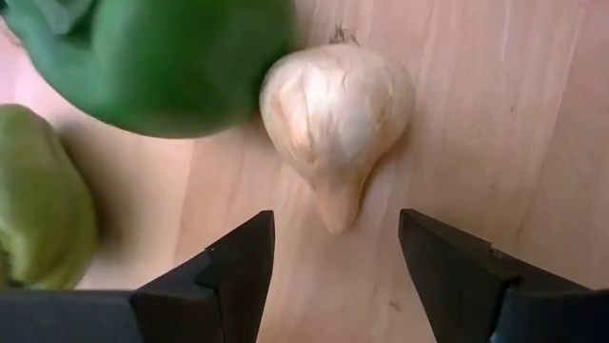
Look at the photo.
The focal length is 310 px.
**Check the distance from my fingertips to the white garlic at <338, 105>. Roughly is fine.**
0.04 m

